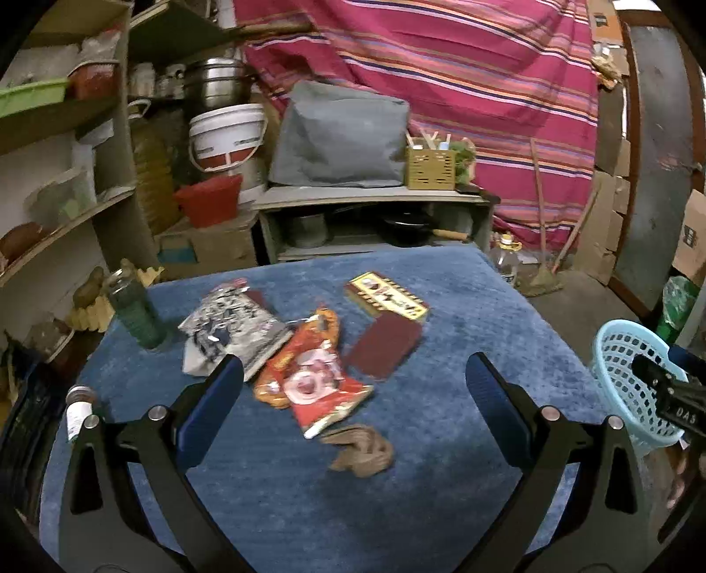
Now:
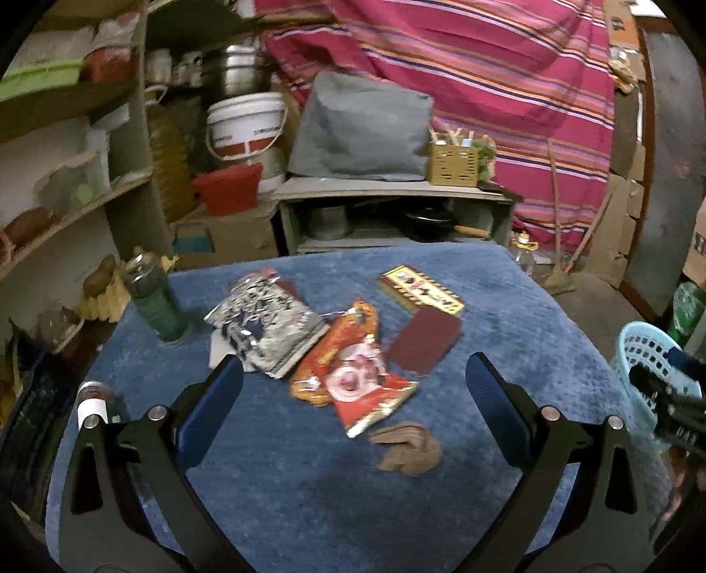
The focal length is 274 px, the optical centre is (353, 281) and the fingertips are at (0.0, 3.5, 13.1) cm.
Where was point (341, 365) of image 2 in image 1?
[299, 370]
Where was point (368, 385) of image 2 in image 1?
[325, 388]
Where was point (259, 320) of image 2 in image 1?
[226, 328]
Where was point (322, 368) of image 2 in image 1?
[280, 372]
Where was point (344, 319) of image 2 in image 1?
[306, 326]
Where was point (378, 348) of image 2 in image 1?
[335, 353]
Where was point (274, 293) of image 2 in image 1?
[241, 302]
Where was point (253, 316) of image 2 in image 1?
[221, 324]
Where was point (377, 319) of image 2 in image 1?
[338, 325]
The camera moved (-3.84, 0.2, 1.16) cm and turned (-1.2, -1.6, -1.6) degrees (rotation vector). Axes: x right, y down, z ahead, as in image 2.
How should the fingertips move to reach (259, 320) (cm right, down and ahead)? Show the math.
In image 1: (226, 328)
Lens distortion: too large to triangulate
Estimated depth ≈ 28.7 cm
Right of the camera ≈ -10.3 cm
Down from the camera ≈ 4.4 cm
Offset = (right, down, depth) − fingertips = (-10.3, 4.4, 28.7) − (0.0, 3.5, 13.1) = (-10.3, 0.9, 15.6) cm
Between the fingers? no
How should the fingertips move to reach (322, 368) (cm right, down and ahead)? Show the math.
In image 1: (280, 372)
Lens distortion: too large to triangulate
Estimated depth ≈ 24.1 cm
Right of the camera ≈ -2.8 cm
Down from the camera ≈ 8.0 cm
Offset = (right, down, depth) − fingertips = (-2.8, 8.0, 24.1) − (0.0, 3.5, 13.1) = (-2.8, 4.5, 11.0) cm
Between the fingers? no
